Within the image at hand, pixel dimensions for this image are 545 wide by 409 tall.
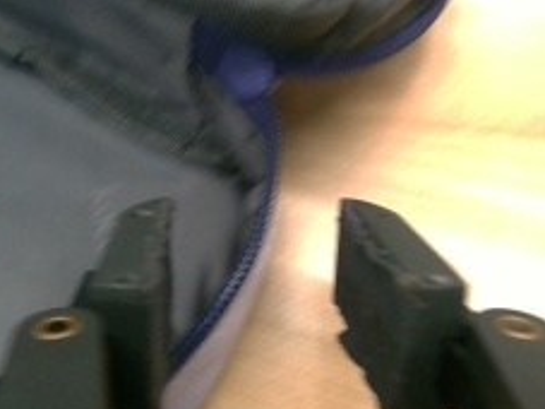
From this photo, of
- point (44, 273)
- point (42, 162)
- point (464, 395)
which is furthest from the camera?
point (42, 162)

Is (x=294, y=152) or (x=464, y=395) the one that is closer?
(x=464, y=395)

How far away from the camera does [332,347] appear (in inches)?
5.17

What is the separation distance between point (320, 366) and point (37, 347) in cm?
8.3

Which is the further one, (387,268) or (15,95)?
(15,95)

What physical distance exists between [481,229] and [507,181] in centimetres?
1.5

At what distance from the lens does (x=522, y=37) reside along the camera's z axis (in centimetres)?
16.0

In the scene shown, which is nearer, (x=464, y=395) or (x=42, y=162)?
(x=464, y=395)

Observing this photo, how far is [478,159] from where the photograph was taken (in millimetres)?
147

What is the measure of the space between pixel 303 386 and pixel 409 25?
89mm

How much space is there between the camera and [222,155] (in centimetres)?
13.9

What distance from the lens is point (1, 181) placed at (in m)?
0.154

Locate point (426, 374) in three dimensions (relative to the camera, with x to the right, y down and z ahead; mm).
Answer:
(21, 24, 77)

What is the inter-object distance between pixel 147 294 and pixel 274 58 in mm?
72

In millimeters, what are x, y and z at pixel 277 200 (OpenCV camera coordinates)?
(1, -1, 143)

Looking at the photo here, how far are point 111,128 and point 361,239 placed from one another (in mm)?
98

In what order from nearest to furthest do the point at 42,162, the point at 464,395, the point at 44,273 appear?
the point at 464,395
the point at 44,273
the point at 42,162

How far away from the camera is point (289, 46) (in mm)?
113

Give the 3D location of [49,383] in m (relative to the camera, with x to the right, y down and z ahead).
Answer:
(-0.025, 0.020, 0.055)

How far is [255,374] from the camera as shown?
0.130 m

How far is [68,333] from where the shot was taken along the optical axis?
0.209 feet

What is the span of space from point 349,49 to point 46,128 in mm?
96

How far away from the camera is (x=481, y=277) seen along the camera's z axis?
0.447 feet
